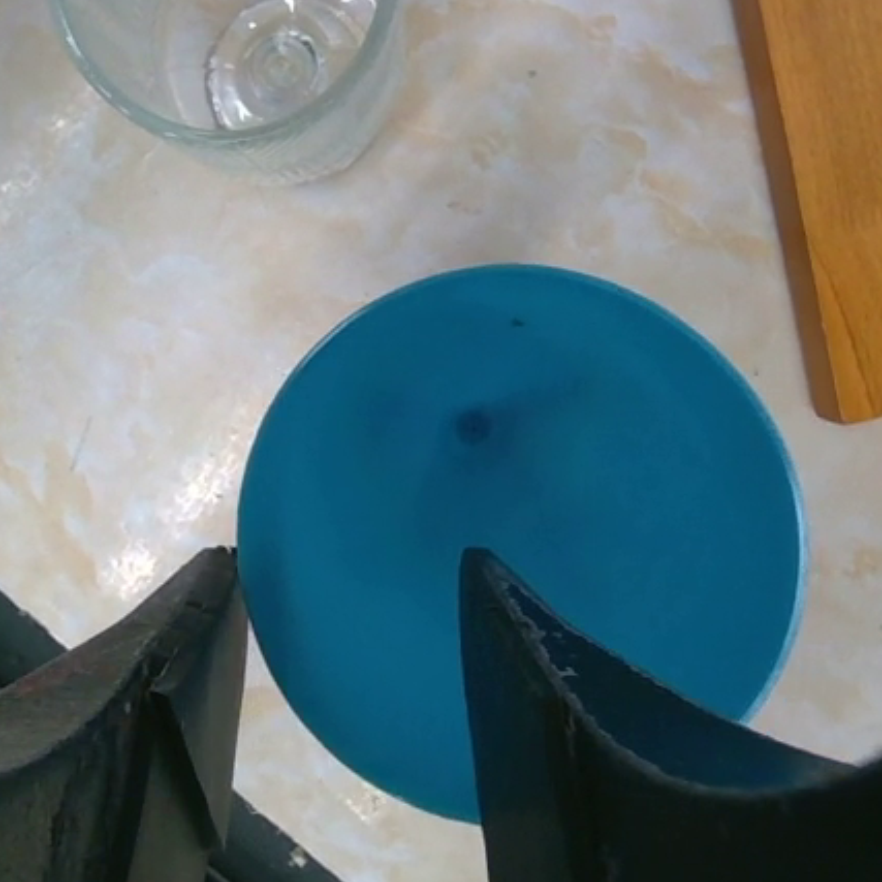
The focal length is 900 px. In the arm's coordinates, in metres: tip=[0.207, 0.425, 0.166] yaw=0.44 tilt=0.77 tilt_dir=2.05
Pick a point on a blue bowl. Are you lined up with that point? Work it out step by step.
Blue bowl: at (513, 418)
Where the gripper would land, going straight down: (346, 562)
Offset right in the picture ≈ 0.026 m
Offset up in the picture ≈ 0.024 m
Picture right, in the arm's axes = (cos(yaw), sin(yaw)) = (cos(0.44), sin(0.44)) = (0.905, 0.426)
Picture up, in the arm's axes = (-sin(yaw), cos(yaw)) = (-0.426, 0.905)
Move = offset right × picture right + offset up × picture up = 0.026 × (0.905, 0.426) + 0.024 × (-0.426, 0.905) = (0.013, 0.033) m
Goal = tip + move = (0.207, 0.425) + (0.013, 0.033) = (0.220, 0.458) m
Length of the move = √(0.013² + 0.033²) = 0.035 m
Lined up (within 0.02 m)? 0.035 ≥ 0.02, so no
